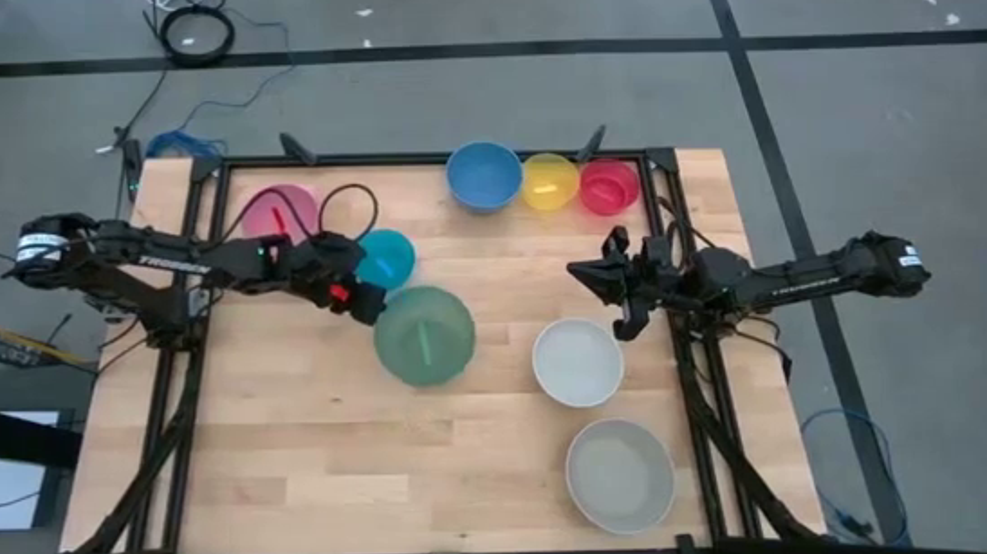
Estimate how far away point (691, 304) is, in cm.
84.2
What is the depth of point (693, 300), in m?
0.839
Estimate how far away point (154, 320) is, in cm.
88.7
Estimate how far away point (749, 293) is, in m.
0.844
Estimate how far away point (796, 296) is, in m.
0.876
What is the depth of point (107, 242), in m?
0.687
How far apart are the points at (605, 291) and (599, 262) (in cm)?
4.3
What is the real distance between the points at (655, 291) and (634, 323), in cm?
8.3
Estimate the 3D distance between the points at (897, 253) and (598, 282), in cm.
43.4
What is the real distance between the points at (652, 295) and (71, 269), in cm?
76.3
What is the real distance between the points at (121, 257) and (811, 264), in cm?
93.2
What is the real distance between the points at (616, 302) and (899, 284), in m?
0.389
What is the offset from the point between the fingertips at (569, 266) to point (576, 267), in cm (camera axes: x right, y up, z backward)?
0.9, -0.2, 0.8
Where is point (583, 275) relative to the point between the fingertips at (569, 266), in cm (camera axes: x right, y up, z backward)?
2.0, -1.3, 0.5
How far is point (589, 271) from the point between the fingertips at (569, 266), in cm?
2.9
